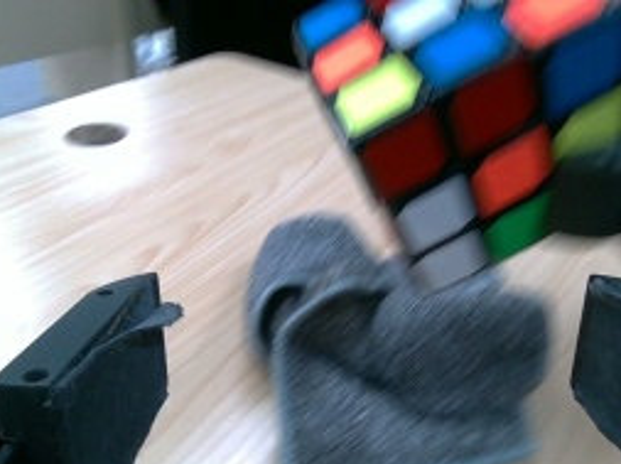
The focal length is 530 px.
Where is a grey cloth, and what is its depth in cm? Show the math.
Pixel: (398, 369)
Opposite edges: (266, 363), (548, 325)
Apparent span = √((548 − 266)² + (363 − 325)²) = 285 px
Physical span ≈ 12.1 cm
Distance = focal length × physical span ÷ apparent span = 530 × 12.1 ÷ 285 = 22.5 cm
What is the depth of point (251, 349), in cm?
26.7
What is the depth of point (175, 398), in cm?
24.0
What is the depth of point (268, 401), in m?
0.24
